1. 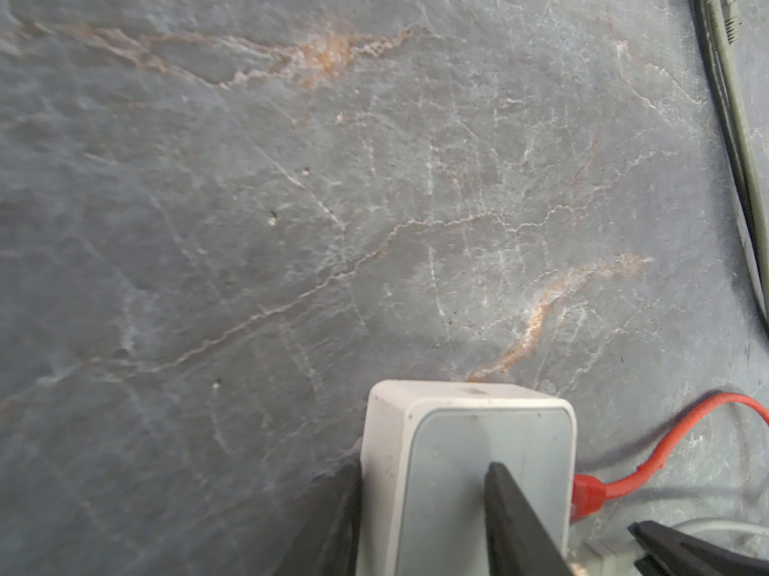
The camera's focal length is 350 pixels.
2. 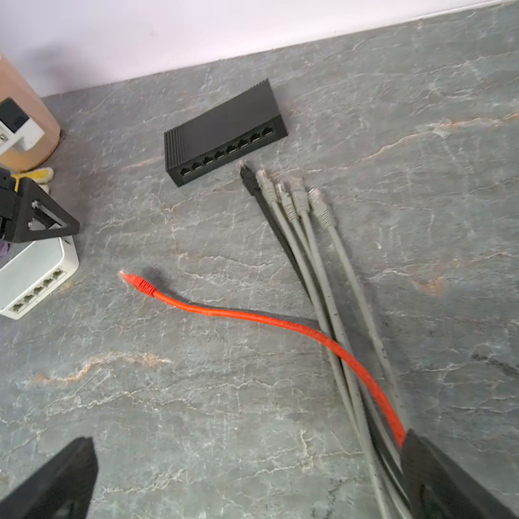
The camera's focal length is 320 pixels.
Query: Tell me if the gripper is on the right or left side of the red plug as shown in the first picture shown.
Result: left
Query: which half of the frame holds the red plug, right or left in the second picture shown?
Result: left
